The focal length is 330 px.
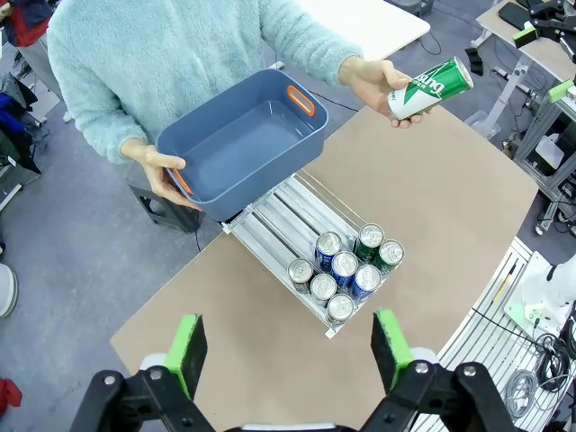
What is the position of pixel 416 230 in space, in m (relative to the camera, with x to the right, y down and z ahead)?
(0.322, 0.032, 0.781)

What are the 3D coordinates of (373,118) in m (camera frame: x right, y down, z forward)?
(0.253, -0.301, 0.925)

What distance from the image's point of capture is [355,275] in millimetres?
608

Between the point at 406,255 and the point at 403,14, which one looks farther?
the point at 403,14

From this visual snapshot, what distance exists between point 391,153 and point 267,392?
0.70 metres

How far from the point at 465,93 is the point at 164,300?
2.49 m

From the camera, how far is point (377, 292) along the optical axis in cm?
72.9

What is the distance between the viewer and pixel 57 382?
1.43 m

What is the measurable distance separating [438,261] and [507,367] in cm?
43.1

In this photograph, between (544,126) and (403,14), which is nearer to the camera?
(403,14)

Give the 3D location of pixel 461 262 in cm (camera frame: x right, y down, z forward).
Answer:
(43.6, 11.2, 73.9)

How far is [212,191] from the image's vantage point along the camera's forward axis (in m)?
0.61

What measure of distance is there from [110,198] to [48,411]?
59.08 inches

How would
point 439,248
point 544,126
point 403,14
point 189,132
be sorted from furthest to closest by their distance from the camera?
point 544,126 → point 403,14 → point 439,248 → point 189,132

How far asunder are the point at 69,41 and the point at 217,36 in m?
0.30

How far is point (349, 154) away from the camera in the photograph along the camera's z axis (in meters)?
0.88

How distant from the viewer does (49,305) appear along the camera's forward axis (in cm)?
163.8

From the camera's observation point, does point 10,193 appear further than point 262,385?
Yes

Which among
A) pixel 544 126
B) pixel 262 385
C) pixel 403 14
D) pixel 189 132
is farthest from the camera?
pixel 544 126

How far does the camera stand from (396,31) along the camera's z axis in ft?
3.67

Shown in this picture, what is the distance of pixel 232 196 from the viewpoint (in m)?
0.53

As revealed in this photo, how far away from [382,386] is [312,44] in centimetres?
74.7

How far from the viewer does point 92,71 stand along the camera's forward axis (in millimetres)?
512
